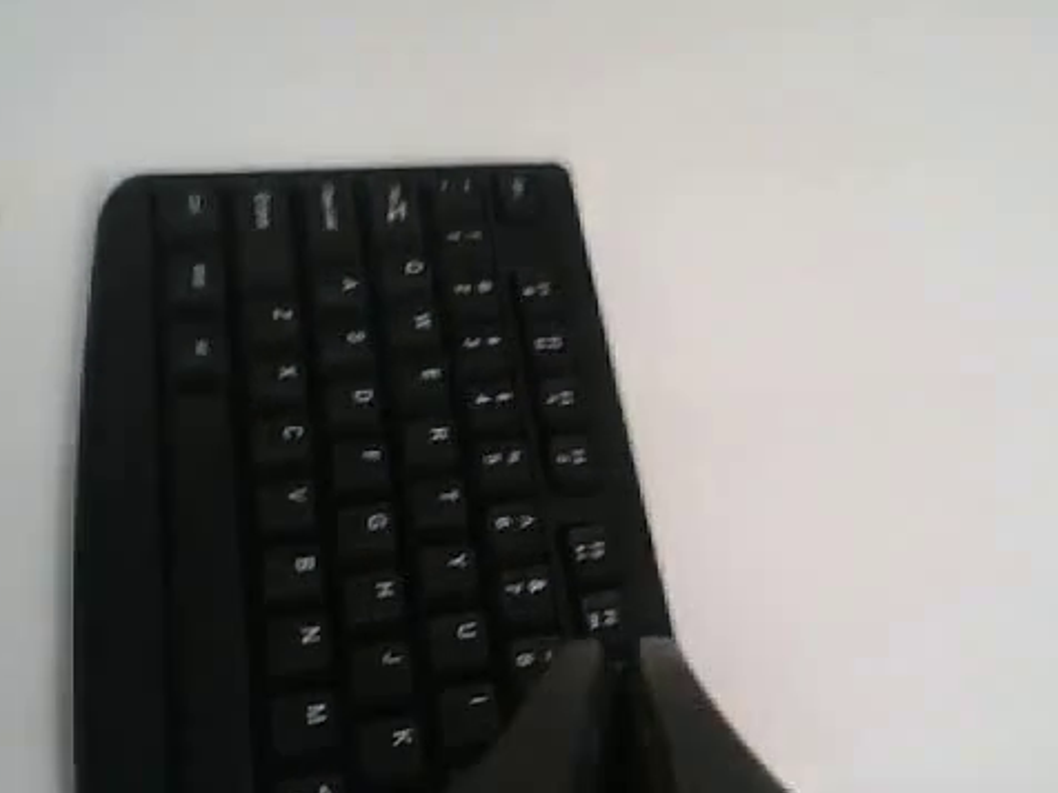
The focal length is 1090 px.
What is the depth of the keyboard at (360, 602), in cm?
27.5
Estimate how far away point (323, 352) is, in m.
0.31
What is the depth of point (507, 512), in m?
0.29
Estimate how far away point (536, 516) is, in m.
0.29
